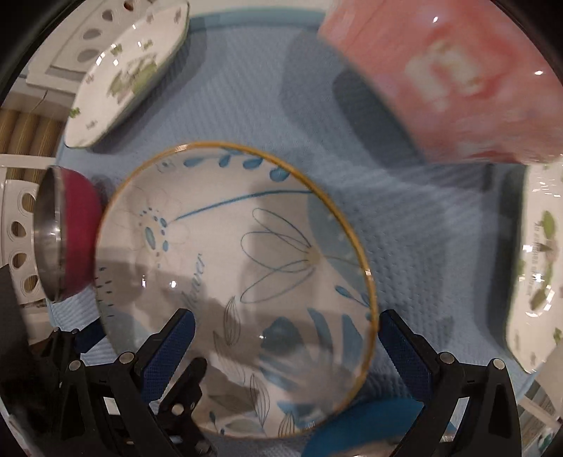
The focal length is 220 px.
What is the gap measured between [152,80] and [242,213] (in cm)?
15.7

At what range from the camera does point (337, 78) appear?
0.333 feet

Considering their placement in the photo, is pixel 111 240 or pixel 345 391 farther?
pixel 111 240

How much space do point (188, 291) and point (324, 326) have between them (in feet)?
0.28

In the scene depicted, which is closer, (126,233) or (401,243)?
(401,243)

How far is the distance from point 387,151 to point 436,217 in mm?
46

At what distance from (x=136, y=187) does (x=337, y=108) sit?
14.3cm

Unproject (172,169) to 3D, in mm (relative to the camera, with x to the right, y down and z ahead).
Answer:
(-70, -47, 122)

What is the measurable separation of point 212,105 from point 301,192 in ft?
0.28

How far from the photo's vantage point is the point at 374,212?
104mm

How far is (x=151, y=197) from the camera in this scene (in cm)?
12.7

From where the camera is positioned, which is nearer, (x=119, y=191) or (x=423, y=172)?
(x=423, y=172)

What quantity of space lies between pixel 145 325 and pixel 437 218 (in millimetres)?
212

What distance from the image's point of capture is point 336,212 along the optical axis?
106 millimetres

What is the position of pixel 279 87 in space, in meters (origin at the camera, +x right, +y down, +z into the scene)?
(0.000, -0.096, 0.109)

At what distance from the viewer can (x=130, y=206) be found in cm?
12.9

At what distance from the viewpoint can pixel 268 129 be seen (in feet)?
0.37

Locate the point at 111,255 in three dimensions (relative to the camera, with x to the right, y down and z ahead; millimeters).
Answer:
(-135, 10, 133)

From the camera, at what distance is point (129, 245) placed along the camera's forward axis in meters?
0.13

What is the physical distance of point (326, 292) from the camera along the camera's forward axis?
110mm

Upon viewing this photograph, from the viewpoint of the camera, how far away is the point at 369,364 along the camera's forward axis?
100 millimetres
